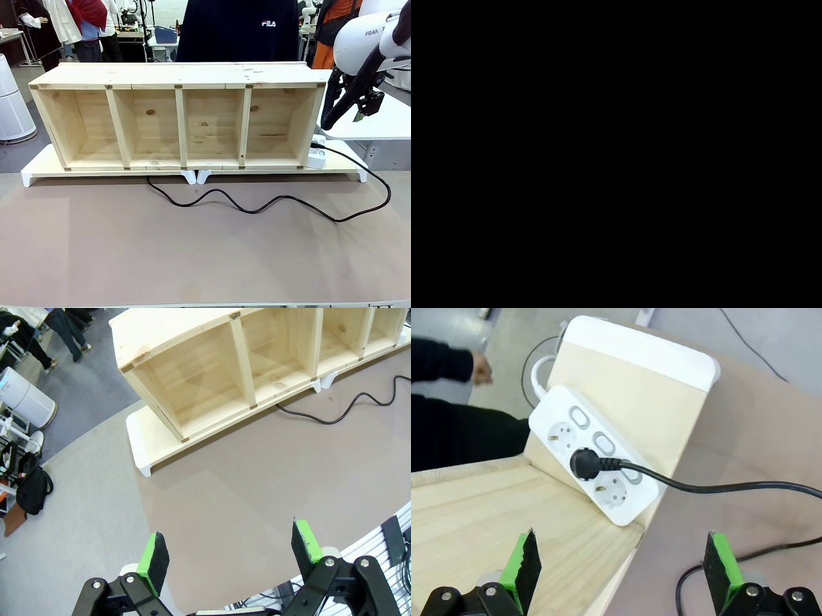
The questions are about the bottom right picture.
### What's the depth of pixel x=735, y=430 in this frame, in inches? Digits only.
14.7

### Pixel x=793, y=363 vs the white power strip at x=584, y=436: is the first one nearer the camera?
no

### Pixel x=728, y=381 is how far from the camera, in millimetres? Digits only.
371

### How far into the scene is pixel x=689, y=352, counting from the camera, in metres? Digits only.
0.332

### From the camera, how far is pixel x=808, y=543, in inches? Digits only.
13.8

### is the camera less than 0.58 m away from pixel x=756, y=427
yes

